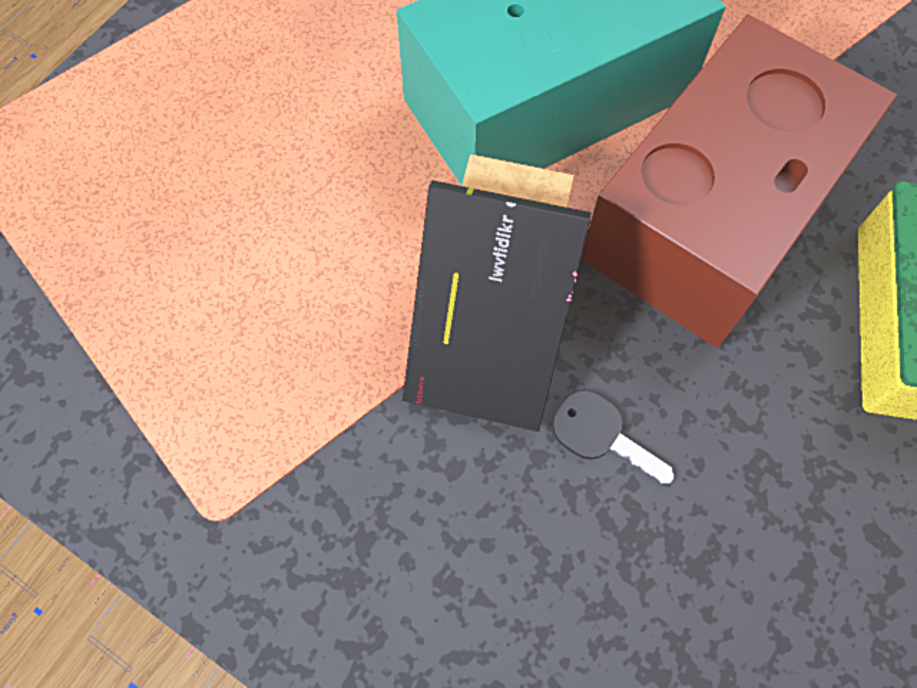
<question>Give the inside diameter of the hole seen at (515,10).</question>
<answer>About 7mm.</answer>
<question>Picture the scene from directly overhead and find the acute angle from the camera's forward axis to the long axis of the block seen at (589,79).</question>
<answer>About 60°.</answer>
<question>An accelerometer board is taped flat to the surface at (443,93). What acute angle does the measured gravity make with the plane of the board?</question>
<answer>About 0°.</answer>
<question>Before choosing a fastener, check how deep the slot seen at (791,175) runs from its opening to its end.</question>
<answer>About 9mm.</answer>
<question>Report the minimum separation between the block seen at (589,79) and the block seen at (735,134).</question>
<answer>About 8mm.</answer>
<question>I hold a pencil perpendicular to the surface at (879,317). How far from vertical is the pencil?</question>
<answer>About 90°.</answer>
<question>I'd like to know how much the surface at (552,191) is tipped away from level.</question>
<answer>About 0°.</answer>
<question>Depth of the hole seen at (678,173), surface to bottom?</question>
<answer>About 3mm.</answer>
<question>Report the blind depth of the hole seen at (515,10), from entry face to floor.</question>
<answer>About 6mm.</answer>
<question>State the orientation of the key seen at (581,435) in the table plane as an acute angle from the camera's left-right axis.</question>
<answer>About 36°.</answer>
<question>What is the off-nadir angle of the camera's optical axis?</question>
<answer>About 23°.</answer>
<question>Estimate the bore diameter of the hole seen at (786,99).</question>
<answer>About 33mm.</answer>
